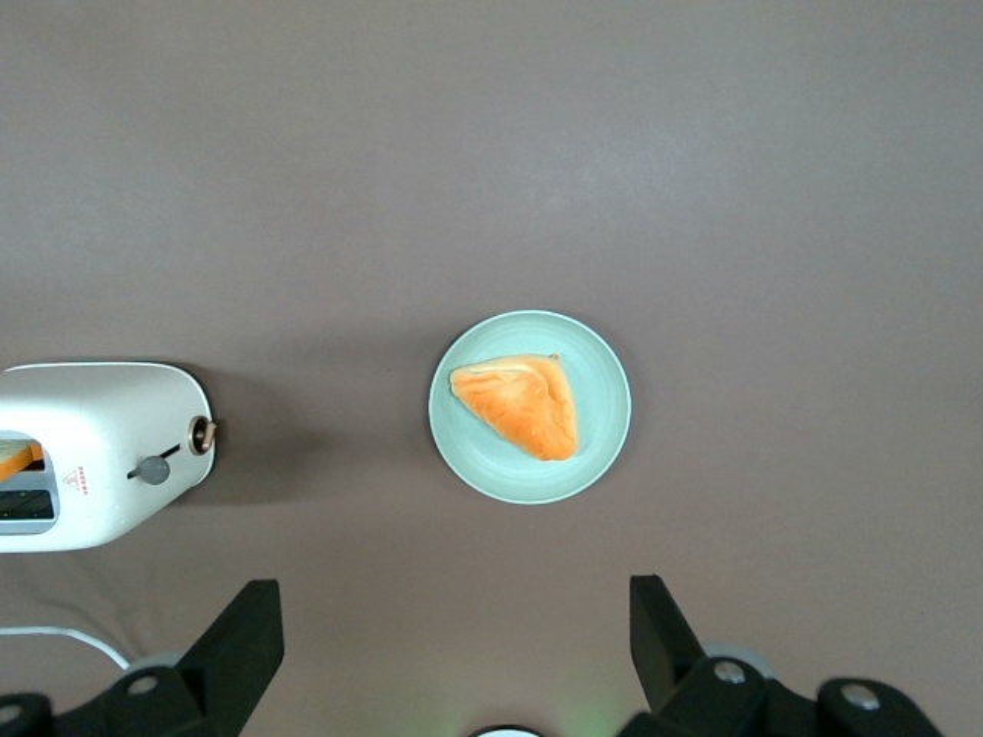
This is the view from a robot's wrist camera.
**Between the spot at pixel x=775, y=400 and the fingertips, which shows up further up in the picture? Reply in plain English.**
The spot at pixel x=775, y=400 is further up in the picture.

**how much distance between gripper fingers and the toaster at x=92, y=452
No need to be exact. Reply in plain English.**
Distance from the fingertips to the toaster at x=92, y=452: 17 inches.

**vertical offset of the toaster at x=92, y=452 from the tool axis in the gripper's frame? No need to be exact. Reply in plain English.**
It's 2 inches down.

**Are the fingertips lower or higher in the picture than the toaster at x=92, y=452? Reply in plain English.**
The fingertips are lower in the picture.

